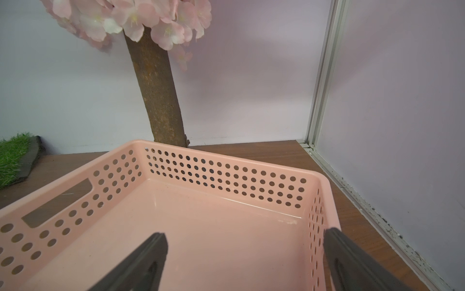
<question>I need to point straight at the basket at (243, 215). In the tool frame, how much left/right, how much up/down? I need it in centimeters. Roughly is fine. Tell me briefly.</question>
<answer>You'd move 1 cm to the right and 12 cm down.</answer>
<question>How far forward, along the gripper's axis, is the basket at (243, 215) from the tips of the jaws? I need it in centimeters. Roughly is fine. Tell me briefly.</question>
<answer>Estimated 12 cm.</answer>
